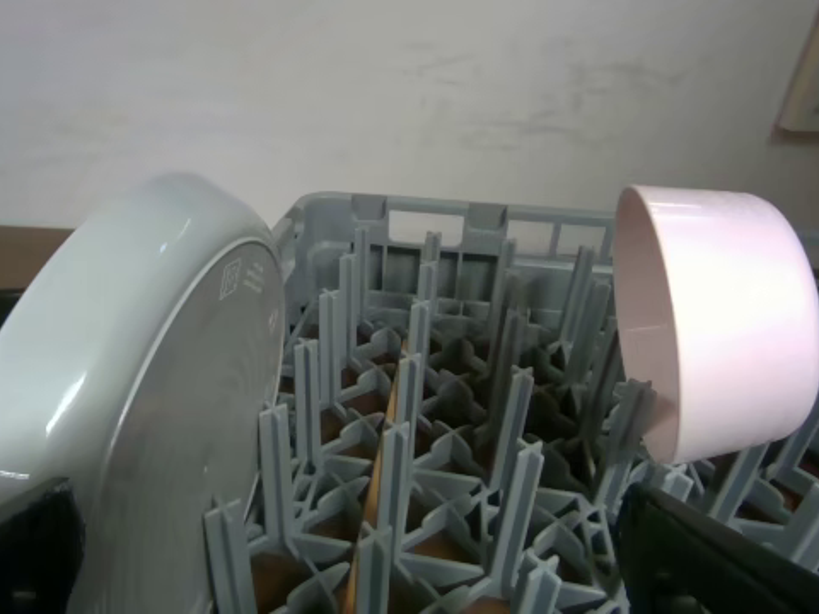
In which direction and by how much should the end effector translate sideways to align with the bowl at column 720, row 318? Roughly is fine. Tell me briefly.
5 in right, more or less.

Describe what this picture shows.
A grey plastic dish rack with upright pegs stands in front of a pale wall, with a pale pink cup or bowl on its side at the right and a large rounded pan or bowl with a grey base at the left.

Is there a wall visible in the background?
Yes, there is.

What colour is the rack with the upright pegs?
The rack is grey.

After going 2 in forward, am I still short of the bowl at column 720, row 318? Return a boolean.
true

